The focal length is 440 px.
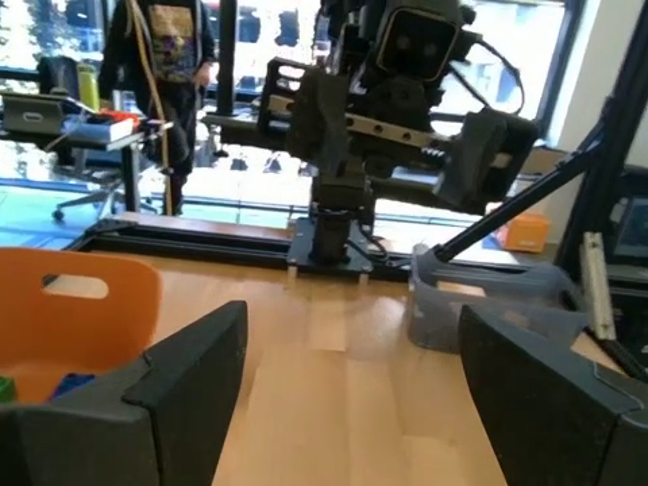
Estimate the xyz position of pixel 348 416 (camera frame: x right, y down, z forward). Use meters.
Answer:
(0.022, 0.157, 0.395)

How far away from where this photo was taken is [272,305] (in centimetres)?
55.3

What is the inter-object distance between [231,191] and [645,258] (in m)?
3.060

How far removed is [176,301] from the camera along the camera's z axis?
0.537 meters

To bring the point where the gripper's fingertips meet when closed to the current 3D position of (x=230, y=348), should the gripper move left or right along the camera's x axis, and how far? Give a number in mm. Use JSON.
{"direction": "left", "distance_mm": 27}

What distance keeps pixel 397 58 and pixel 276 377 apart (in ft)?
1.012

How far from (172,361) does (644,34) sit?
677 mm

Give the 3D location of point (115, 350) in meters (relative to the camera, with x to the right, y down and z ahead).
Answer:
(-0.192, 0.099, 0.394)

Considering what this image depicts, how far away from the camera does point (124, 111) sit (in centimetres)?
197.9

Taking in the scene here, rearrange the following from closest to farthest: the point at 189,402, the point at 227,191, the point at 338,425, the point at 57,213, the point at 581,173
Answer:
1. the point at 189,402
2. the point at 338,425
3. the point at 581,173
4. the point at 57,213
5. the point at 227,191

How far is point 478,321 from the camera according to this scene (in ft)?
0.313

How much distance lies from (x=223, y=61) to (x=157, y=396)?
3.627 feet

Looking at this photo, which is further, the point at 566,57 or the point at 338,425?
the point at 566,57

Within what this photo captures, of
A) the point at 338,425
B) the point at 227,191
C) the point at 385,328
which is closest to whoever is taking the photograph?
the point at 338,425

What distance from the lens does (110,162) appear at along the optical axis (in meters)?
1.988

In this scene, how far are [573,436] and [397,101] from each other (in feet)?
1.004

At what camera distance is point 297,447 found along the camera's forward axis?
35.6cm

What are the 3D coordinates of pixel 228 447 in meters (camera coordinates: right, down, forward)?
(-0.077, 0.165, 0.347)

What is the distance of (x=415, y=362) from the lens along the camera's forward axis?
0.481 meters

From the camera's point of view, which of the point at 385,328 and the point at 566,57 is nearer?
the point at 385,328

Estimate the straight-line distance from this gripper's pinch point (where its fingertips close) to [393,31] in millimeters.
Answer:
288

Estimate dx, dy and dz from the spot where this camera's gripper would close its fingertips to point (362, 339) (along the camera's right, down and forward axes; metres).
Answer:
(0.036, 0.092, 0.398)

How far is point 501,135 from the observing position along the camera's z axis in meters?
0.318

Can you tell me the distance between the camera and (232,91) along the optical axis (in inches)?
42.34

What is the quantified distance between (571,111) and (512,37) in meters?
0.680

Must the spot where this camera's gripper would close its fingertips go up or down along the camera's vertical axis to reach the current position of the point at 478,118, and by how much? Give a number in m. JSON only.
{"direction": "up", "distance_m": 0.112}

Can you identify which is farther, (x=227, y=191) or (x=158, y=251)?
(x=227, y=191)
